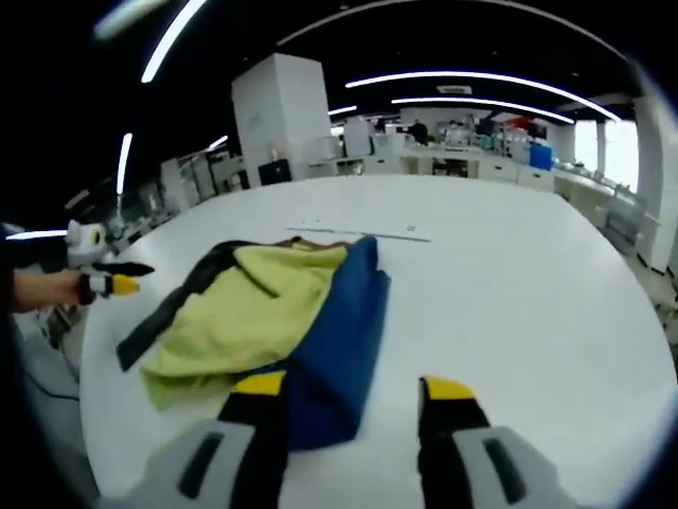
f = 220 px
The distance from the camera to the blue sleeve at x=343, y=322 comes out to 18 cm.
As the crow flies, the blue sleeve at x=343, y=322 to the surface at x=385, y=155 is 229 cm.
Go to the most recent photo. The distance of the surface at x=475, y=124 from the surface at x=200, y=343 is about 606 cm.
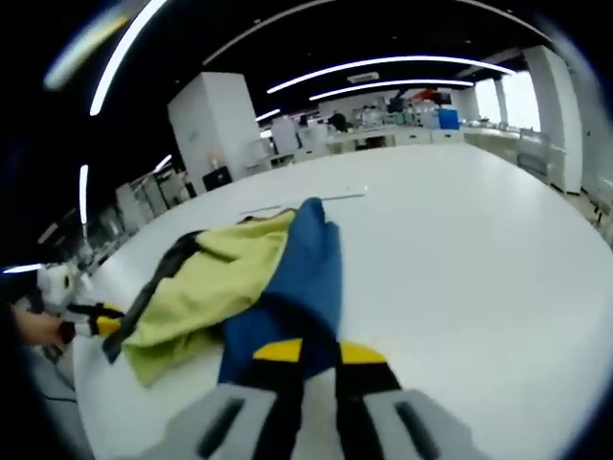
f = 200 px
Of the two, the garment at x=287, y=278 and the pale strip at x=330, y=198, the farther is the pale strip.
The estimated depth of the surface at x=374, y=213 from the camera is 27 cm.
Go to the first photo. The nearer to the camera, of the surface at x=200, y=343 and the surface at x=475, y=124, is the surface at x=200, y=343.
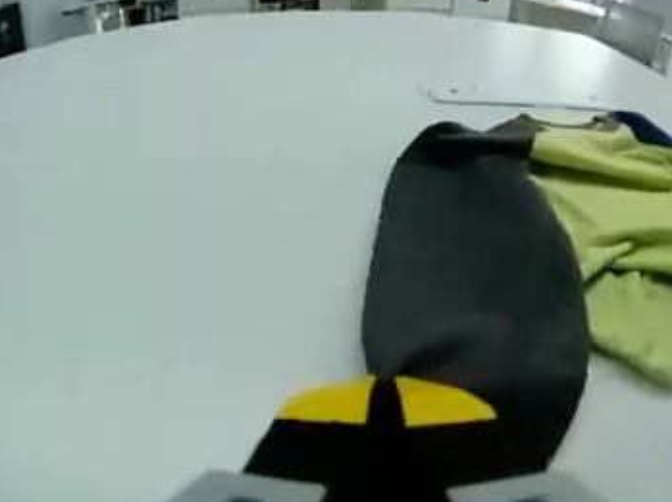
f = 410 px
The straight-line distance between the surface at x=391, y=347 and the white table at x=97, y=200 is 25 cm.
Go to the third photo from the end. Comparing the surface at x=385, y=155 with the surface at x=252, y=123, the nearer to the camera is the surface at x=385, y=155.
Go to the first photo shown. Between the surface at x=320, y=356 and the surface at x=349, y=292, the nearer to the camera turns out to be the surface at x=320, y=356.
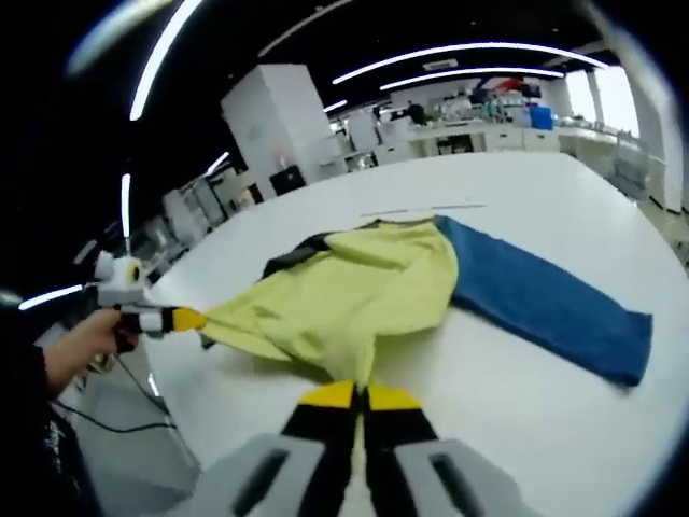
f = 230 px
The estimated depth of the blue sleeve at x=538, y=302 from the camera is 18 cm.
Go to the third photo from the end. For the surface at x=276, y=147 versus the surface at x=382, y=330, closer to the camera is the surface at x=382, y=330.
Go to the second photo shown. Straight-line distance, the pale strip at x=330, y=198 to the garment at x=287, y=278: 25 cm.
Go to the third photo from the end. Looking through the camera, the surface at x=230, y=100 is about 229 cm away.
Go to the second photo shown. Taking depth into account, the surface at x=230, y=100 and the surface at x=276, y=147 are 131 cm apart.
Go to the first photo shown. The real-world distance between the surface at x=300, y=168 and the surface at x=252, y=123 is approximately 106 cm.
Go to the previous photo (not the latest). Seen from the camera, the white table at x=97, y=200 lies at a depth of 28 cm.
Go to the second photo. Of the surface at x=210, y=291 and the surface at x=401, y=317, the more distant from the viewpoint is the surface at x=210, y=291.
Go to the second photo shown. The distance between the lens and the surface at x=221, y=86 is 209 cm.
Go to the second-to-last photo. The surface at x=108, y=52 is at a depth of 64 cm.
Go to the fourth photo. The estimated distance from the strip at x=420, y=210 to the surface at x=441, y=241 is 18 cm.
